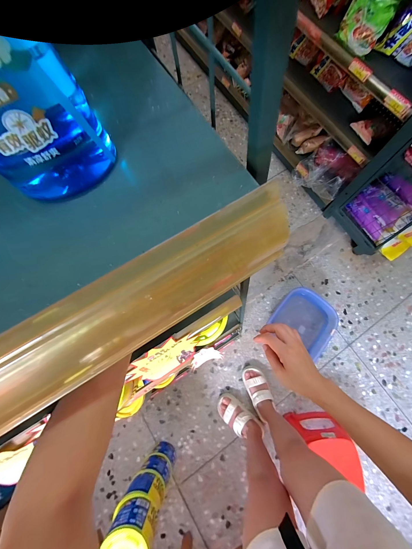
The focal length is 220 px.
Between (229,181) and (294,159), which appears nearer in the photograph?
(229,181)

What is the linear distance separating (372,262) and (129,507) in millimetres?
1541

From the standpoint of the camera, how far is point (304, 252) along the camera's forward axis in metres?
1.278

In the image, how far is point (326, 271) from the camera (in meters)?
1.262

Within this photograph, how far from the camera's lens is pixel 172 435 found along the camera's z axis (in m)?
1.149

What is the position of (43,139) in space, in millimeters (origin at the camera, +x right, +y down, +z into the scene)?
(-60, -52, 84)

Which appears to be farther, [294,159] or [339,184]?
[294,159]

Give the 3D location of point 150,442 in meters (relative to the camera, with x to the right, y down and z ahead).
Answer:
(-0.246, 0.760, 1.142)

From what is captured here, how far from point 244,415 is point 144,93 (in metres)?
1.252

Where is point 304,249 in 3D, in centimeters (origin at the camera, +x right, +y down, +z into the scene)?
(59.9, -16.6, 127.9)

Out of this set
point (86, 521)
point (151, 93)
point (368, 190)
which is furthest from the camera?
point (368, 190)

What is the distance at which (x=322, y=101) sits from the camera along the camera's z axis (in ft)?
3.466

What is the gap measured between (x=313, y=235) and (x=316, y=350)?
0.647m

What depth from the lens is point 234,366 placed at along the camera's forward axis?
1.200 meters

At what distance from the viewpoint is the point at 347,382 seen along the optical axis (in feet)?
3.772

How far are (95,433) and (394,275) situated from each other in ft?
5.221

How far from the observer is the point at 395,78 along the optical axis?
0.737m

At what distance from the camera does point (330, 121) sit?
3.203 ft

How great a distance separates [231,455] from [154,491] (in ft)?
1.331

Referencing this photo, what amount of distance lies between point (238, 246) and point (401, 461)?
412 millimetres

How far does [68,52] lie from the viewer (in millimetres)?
146

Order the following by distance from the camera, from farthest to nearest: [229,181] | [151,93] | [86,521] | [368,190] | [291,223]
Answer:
[291,223] > [368,190] > [86,521] > [151,93] > [229,181]
